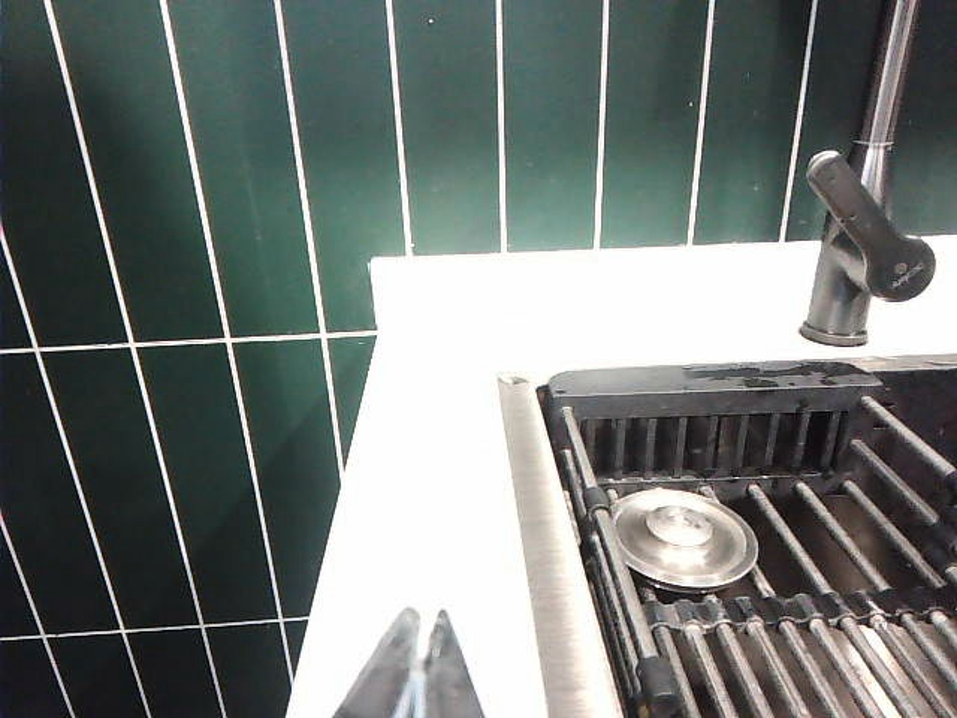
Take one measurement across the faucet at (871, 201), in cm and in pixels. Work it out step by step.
Physical size ≈ 20.1 cm
Endpoints: (865, 341), (878, 50)
Size in the image = √((878 - 865)² + (341 - 50)²) = 291 px
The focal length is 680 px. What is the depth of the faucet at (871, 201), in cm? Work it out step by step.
Distance = focal length · physical size / size in the image = 680 · 20.1 / 291 = 47.0 cm
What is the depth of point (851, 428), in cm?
44.3
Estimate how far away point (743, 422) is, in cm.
44.0
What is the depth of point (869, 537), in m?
0.426
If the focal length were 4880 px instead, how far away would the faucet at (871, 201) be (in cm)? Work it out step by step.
Distance = focal length · physical size / size in the image = 4880 · 20.1 / 291 = 337.1 cm
